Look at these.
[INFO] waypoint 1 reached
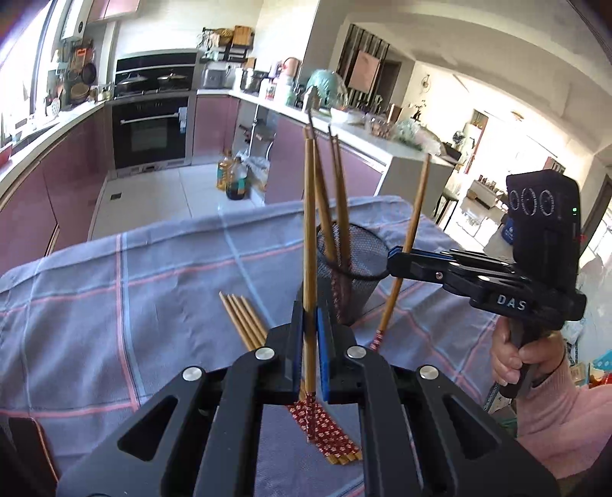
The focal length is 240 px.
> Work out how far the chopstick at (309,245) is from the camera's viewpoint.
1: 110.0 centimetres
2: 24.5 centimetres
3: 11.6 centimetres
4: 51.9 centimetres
3
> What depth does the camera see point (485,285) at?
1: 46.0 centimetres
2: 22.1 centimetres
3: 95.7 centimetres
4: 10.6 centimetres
4
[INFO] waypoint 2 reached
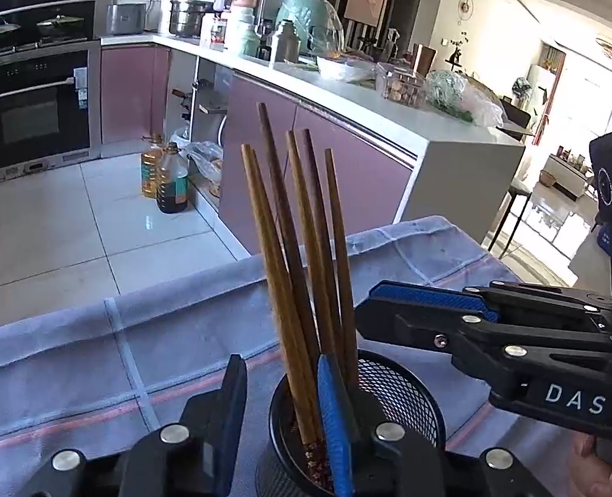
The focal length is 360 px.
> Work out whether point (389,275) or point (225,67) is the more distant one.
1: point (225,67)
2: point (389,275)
1
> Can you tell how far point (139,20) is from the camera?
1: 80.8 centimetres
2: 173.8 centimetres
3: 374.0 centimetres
2
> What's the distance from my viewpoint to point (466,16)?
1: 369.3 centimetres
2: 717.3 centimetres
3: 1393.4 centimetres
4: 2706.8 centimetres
1
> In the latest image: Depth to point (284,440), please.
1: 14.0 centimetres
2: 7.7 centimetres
1
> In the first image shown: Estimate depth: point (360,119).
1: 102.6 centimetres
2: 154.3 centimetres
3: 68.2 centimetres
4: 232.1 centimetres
1
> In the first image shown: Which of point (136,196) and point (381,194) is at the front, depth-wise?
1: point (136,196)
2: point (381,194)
2
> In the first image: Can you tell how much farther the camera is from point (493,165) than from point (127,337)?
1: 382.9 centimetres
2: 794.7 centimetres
1
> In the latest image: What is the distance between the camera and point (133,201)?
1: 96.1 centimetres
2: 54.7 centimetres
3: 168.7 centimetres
3
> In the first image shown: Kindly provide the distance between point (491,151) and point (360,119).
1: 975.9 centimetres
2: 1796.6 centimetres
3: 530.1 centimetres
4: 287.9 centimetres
3
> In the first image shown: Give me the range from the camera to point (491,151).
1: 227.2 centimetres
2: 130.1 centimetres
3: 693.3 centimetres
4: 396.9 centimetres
4
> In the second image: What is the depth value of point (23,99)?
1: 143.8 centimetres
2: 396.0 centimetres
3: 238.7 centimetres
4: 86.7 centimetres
1
